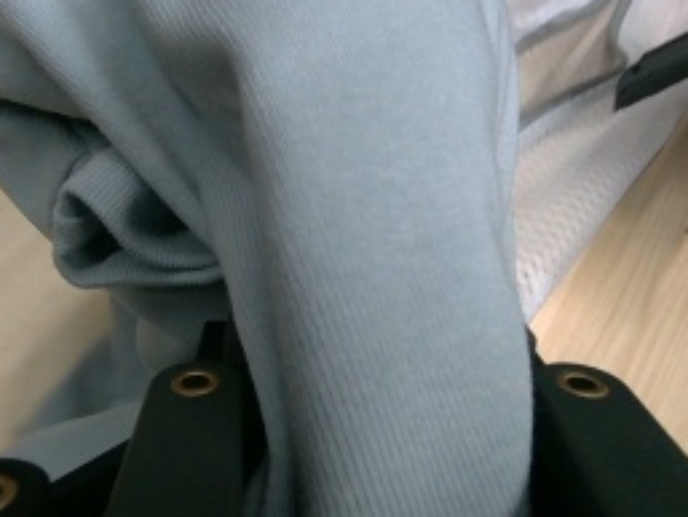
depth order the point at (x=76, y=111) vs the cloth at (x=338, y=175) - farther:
The point at (x=76, y=111).
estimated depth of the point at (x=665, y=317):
27.8 centimeters.
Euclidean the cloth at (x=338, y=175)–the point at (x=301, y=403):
2.6 centimeters.
